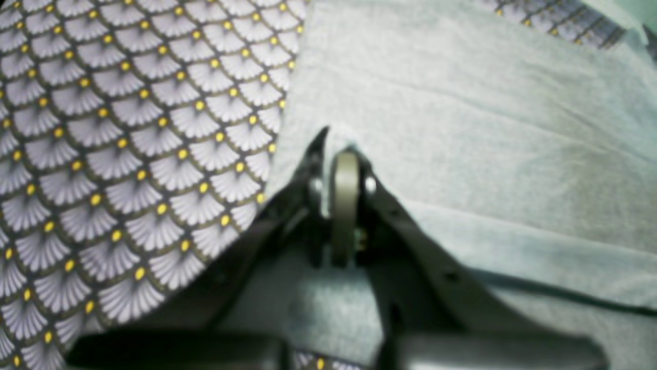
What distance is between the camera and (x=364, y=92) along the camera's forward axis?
0.242m

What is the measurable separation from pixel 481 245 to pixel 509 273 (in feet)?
0.095

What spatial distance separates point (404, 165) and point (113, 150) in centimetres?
20.9

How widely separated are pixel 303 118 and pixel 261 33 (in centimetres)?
8.8

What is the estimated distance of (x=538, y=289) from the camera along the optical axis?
21.1 cm

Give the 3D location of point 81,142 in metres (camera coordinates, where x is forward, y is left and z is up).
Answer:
(0.183, 0.167, 0.030)

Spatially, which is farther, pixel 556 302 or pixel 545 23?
pixel 545 23

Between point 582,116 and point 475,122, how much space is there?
0.487ft

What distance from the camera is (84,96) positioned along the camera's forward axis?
0.193 m

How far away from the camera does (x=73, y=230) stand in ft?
0.542

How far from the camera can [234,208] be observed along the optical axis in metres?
0.190

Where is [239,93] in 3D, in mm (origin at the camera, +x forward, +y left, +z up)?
(217, 73, 73)

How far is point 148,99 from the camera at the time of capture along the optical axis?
20.1 centimetres

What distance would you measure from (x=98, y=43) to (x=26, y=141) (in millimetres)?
88

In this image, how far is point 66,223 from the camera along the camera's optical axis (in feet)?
0.544

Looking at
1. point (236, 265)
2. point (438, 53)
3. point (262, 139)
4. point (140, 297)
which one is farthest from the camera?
point (438, 53)

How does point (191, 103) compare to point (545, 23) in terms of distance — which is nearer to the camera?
point (191, 103)

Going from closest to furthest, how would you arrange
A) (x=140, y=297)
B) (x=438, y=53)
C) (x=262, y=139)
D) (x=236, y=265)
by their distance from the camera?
(x=236, y=265) → (x=140, y=297) → (x=262, y=139) → (x=438, y=53)

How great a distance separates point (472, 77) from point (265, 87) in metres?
0.201

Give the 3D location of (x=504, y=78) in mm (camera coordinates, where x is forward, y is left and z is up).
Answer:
(288, -177, 113)

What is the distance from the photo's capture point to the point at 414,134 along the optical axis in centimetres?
23.9

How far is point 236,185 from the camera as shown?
0.642 ft
